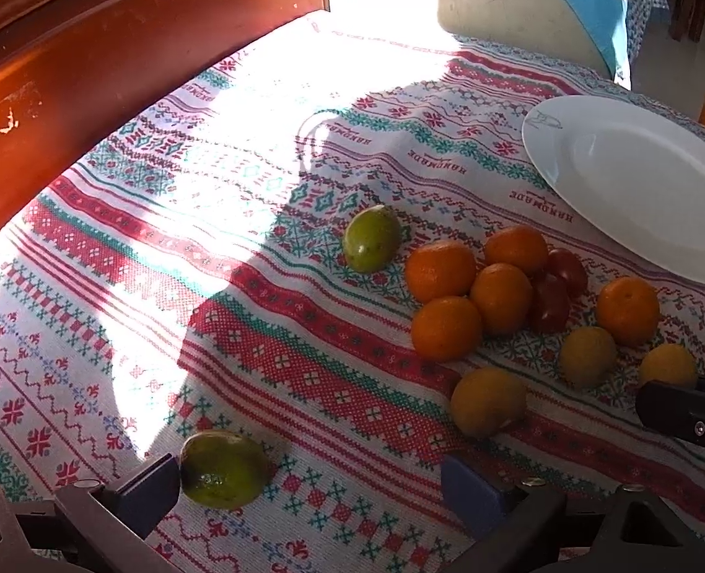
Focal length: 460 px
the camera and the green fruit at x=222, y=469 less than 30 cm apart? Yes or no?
Yes
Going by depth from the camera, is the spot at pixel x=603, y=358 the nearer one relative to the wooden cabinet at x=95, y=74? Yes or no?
Yes
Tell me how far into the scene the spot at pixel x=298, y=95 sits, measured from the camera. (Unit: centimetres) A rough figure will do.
Approximately 34 cm
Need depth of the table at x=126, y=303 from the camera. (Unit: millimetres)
Approximately 220 mm
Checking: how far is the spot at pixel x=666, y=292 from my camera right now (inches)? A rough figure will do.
Approximately 8 in
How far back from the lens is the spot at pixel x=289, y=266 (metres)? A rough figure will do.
Approximately 0.23 m
